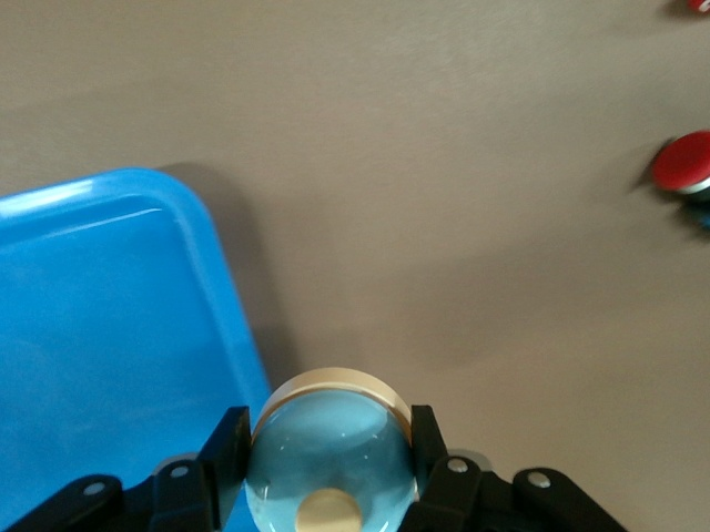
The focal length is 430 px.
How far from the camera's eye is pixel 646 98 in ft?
0.851

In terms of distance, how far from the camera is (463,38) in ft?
0.783

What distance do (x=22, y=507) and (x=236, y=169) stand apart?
0.269m

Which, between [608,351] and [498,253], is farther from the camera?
[608,351]

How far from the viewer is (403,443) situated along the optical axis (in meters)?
0.141

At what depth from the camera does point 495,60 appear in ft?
0.800

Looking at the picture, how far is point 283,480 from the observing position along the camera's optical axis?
0.133 metres

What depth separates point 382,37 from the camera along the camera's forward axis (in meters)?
0.234

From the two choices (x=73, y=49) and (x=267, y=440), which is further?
(x=73, y=49)

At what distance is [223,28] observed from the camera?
8.81 inches

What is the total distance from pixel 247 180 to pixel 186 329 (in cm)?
10.0

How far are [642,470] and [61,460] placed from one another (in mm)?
432

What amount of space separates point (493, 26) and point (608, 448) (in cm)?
31.7

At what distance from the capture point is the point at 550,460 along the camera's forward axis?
1.083 feet

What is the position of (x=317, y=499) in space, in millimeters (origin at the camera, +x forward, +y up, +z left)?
(126, -68, 12)

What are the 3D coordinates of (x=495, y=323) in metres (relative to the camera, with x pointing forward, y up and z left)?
(0.291, -0.038, -0.093)

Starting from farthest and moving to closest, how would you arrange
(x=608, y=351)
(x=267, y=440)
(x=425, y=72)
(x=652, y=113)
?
(x=608, y=351), (x=652, y=113), (x=425, y=72), (x=267, y=440)
